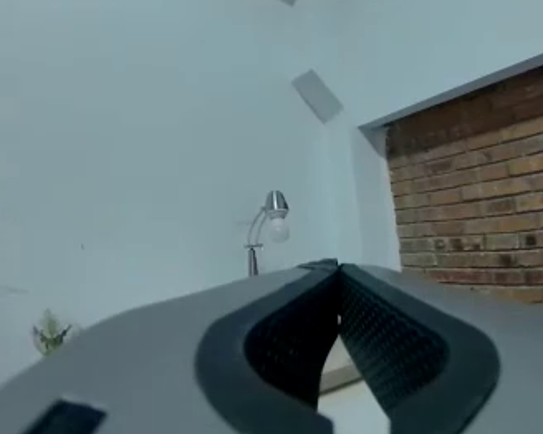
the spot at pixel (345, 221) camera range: 93.3 cm
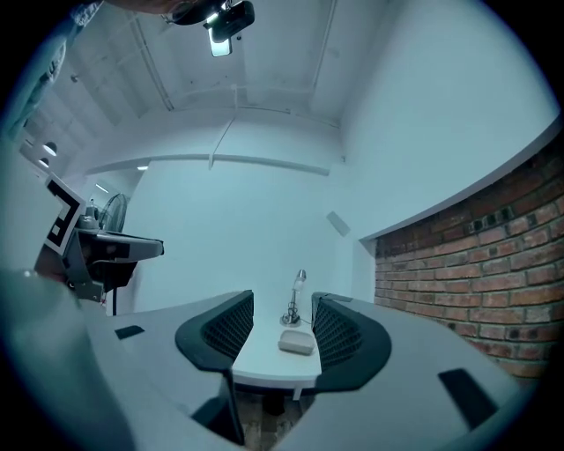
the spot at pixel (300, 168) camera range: 126.2 cm
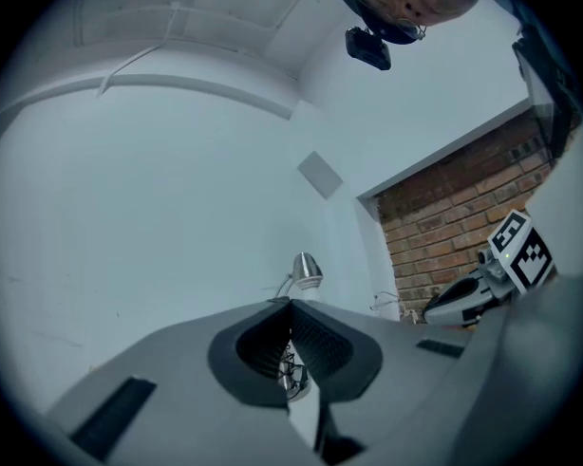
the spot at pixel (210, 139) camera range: 49.1 cm
